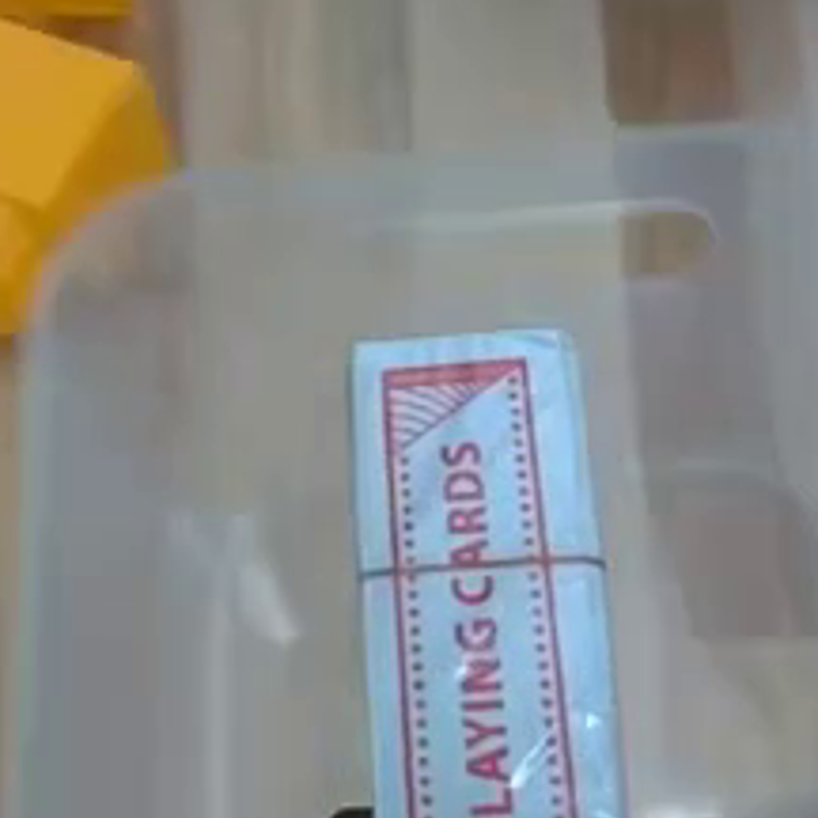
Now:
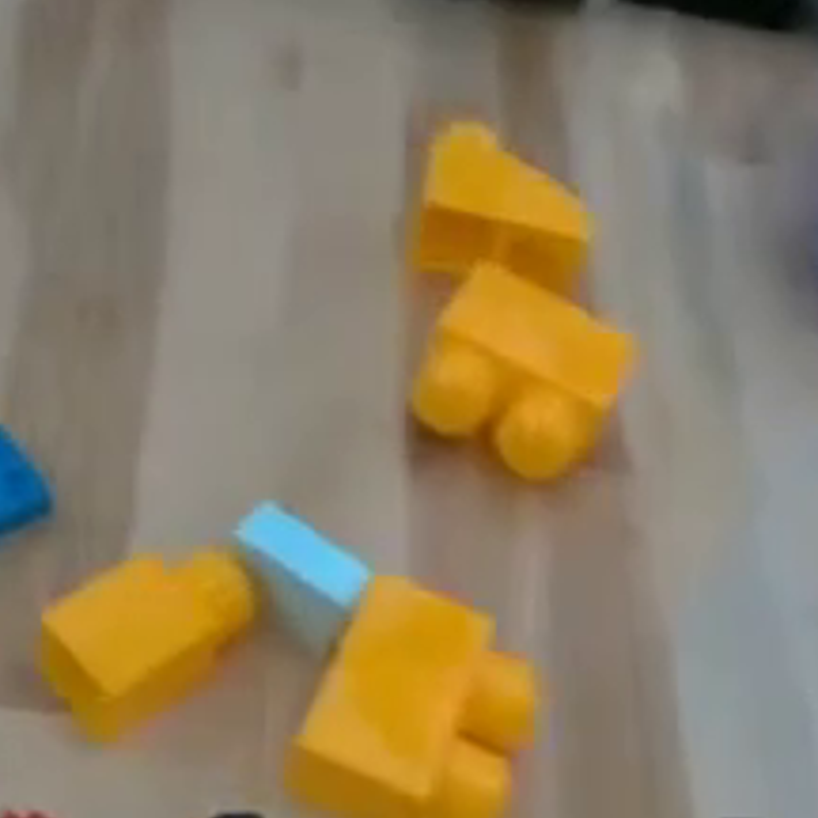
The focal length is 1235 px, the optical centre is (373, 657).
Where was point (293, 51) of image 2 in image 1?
out of view
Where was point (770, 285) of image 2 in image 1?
out of view
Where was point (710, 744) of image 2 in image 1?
[244, 758]
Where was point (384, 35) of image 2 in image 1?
out of view
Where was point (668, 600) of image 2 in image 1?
[215, 506]
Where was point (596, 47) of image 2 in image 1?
out of view
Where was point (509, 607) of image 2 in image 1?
out of view
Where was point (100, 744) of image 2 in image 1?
out of view
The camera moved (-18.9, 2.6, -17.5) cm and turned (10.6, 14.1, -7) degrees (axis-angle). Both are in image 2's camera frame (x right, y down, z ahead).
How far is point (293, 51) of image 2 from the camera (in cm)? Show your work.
Match in image 1: out of view, so can't triangulate
Depth by eye: about 51.5 cm
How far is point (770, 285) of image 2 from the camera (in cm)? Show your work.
Match in image 1: out of view, so can't triangulate
Depth by eye: about 50.1 cm
